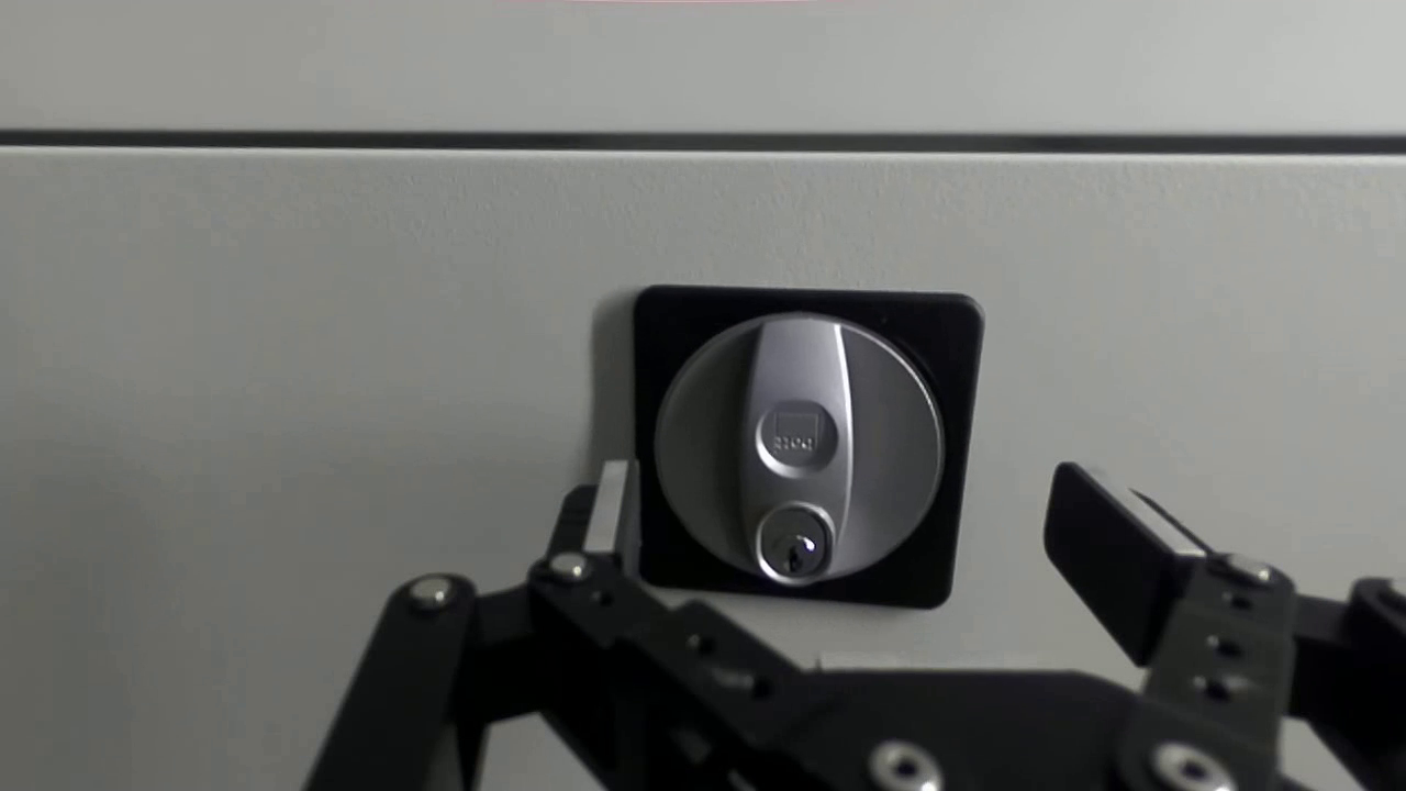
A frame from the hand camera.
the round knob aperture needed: 7.8 cm
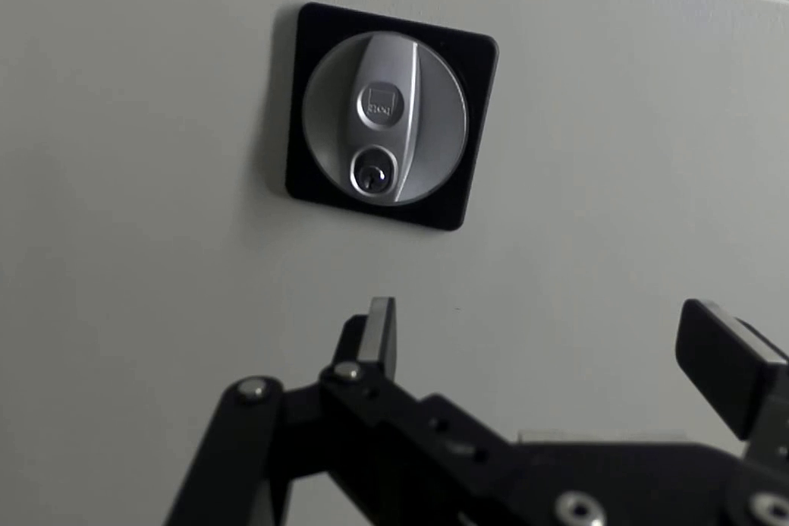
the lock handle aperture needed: 3.2 cm
